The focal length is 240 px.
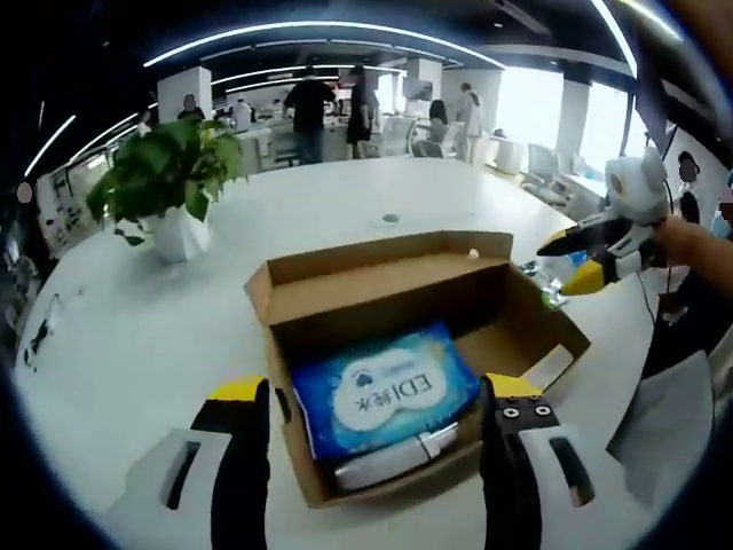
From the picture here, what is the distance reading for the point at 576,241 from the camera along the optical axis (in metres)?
0.216

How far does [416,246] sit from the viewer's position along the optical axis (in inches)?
15.82

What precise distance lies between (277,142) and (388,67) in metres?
4.568

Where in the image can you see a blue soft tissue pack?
(384, 395)

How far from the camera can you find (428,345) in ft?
0.814

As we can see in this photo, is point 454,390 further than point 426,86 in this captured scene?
No

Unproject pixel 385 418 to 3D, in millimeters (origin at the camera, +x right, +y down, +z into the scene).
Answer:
(9, 129, 187)

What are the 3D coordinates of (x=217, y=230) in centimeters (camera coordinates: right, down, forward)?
(-38.6, -10.3, 49.2)

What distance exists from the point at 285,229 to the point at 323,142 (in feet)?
8.254

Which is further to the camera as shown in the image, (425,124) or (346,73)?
(425,124)

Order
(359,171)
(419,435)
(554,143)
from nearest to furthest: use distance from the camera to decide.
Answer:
(419,435) < (359,171) < (554,143)

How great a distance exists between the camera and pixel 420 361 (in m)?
0.233

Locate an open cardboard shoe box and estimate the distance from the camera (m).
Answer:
[344,314], 0.217 m

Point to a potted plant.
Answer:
(172,189)

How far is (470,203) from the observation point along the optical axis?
0.653 metres

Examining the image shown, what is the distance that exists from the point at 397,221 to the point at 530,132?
503.7 cm

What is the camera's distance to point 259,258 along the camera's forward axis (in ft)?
1.350

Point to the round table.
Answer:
(138, 344)

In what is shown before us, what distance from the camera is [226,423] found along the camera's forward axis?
0.199ft

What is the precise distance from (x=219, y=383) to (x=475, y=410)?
29.3 centimetres

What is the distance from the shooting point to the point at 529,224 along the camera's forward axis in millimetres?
584
